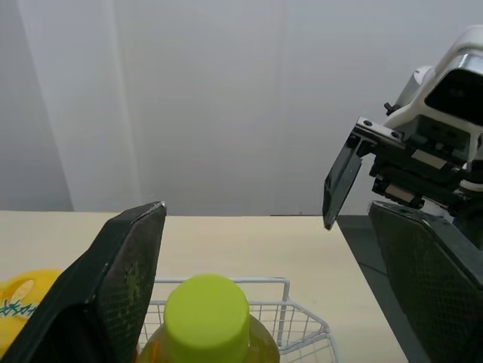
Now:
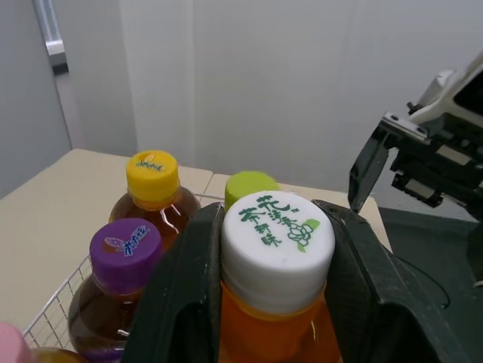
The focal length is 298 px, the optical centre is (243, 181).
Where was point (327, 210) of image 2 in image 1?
on the gripper
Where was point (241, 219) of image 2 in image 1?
moved
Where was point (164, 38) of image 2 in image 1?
[88, 72]
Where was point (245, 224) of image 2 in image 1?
moved
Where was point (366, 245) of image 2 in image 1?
on the gripper
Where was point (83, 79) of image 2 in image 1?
out of view
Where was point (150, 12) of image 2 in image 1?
[67, 45]
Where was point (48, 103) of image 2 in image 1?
out of view
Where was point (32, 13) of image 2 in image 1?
out of view
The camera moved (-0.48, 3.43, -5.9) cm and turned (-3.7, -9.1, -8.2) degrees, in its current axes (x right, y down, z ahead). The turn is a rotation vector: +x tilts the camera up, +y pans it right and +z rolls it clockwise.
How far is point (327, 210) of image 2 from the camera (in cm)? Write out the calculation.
Match in image 1: it moves with the camera, so can't triangulate
Depth by eye ≈ 8.9 cm
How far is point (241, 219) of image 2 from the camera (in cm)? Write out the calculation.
Match in image 1: it moved, so can't triangulate
Depth by eye ≈ 8.4 cm
